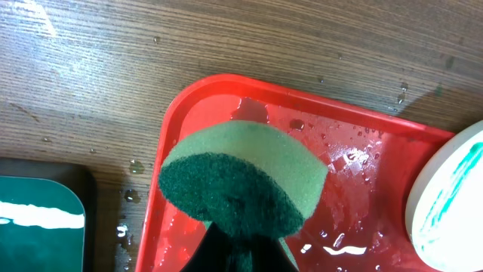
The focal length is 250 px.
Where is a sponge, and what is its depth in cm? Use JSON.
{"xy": [242, 177], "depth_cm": 7.1}
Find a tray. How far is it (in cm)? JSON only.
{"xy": [376, 147], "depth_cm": 23.1}
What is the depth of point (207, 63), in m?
0.187
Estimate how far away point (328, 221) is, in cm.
24.1
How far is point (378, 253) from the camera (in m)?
0.263
